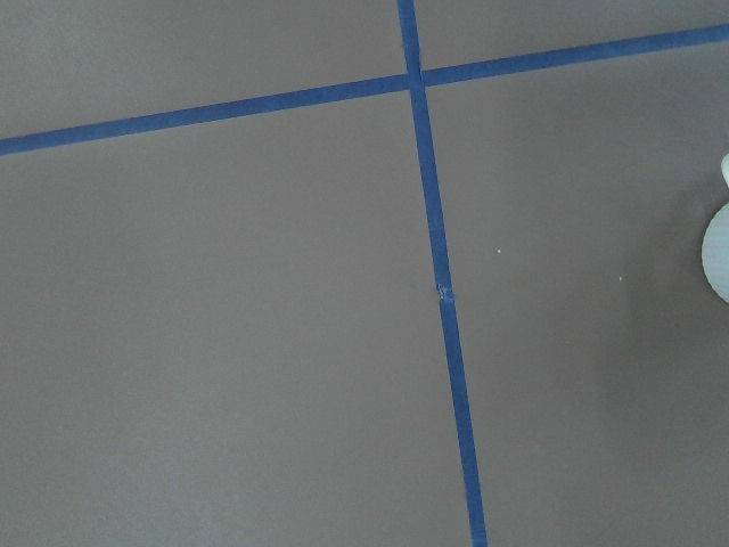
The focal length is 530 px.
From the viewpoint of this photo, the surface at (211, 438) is 0.353 metres away.
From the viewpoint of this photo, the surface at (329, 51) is 0.331 metres away.
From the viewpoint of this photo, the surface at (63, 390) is 0.353 metres away.
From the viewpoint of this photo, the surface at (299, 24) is 0.330 metres away.
